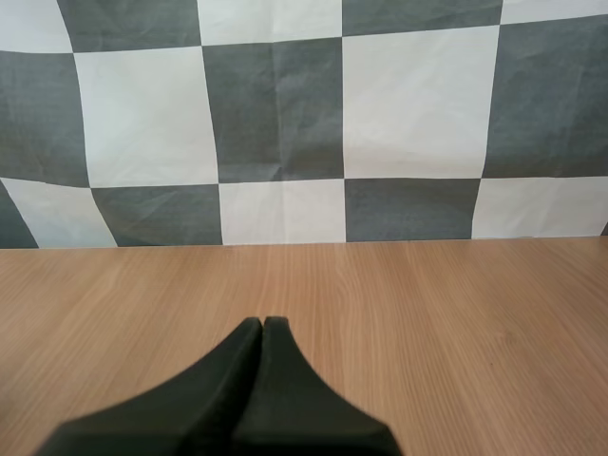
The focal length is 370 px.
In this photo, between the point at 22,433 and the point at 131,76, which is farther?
the point at 131,76

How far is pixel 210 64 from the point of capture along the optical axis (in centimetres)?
40.7

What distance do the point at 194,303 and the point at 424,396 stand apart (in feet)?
0.70

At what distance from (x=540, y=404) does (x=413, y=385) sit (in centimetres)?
8.6

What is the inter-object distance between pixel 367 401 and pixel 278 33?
36.4 centimetres

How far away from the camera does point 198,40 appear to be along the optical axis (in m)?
0.40

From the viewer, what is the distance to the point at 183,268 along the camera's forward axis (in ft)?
1.28

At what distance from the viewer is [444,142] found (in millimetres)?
409

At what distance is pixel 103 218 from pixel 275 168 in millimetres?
238

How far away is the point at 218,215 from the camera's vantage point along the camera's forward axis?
1.543 ft

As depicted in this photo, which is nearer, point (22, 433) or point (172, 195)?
point (22, 433)

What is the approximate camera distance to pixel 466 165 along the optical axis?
1.359 feet

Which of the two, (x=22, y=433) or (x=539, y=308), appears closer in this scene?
(x=22, y=433)

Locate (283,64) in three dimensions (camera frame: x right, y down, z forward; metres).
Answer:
(-0.025, -0.184, 0.402)

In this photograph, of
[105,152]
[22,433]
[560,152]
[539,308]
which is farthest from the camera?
[105,152]

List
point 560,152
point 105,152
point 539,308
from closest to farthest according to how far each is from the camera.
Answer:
point 539,308
point 560,152
point 105,152

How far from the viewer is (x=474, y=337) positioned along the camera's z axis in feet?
1.01

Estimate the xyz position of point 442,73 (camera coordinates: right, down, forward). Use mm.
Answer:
(142, -166, 382)

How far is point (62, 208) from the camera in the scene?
0.48 meters

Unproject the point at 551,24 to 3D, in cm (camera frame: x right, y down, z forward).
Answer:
(23.5, -19.9, 34.9)

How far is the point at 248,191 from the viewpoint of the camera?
18.13 inches

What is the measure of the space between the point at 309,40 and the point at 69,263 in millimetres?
362

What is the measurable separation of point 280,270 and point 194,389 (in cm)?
32.1
